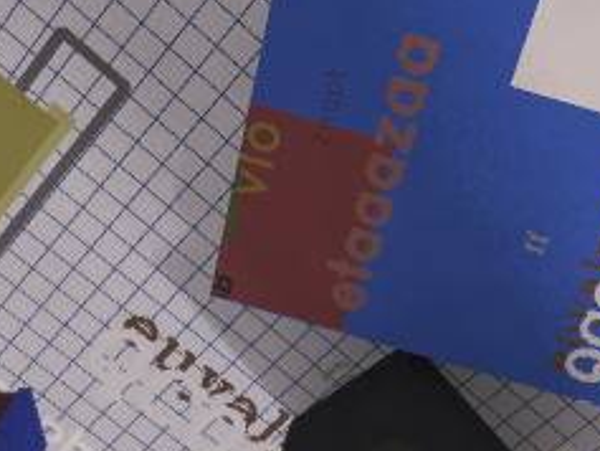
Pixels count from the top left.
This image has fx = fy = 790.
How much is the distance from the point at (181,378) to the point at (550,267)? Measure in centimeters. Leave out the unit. 12.1
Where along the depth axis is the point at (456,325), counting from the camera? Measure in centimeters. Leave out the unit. 20.9
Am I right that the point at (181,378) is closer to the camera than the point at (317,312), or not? no
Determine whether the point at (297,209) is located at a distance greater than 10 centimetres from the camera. yes
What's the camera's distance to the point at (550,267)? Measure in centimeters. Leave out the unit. 19.8
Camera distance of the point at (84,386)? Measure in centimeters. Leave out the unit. 26.1
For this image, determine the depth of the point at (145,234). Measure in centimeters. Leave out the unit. 23.7
